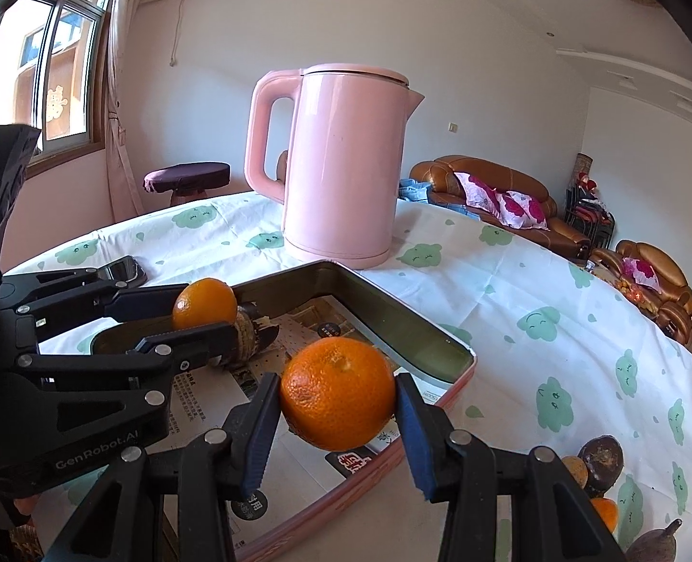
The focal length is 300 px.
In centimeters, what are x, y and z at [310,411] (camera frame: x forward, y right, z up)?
(9.3, -1.2, -4.4)

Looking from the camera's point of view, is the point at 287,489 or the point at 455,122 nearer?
the point at 287,489

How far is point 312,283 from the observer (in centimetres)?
24.9

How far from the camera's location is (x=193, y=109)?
68.40 inches

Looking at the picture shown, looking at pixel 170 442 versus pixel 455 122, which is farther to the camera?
pixel 455 122

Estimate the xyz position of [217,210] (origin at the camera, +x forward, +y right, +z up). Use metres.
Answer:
(0.391, -0.184, 0.105)

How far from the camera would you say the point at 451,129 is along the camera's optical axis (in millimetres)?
2452

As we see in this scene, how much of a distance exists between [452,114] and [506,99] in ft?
2.633

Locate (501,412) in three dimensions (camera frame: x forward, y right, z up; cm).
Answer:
(17.7, 11.4, -9.3)

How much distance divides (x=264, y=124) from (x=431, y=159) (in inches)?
102.94

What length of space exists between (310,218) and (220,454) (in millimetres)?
281

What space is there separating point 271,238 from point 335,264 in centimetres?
17.0

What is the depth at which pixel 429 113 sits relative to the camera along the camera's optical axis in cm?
232.7

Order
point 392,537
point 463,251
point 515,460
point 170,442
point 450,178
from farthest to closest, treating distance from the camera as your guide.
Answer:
point 450,178 > point 463,251 > point 170,442 > point 392,537 > point 515,460

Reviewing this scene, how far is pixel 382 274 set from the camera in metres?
0.332

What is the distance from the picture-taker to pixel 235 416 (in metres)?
0.080

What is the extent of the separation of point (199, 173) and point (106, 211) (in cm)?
76.7

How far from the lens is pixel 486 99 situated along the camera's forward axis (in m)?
2.359

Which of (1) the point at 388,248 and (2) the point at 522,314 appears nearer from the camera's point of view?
(2) the point at 522,314

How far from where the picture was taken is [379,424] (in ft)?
0.321

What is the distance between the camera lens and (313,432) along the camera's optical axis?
93mm

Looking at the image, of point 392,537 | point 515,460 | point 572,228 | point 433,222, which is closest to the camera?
point 515,460

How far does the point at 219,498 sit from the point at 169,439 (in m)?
0.115
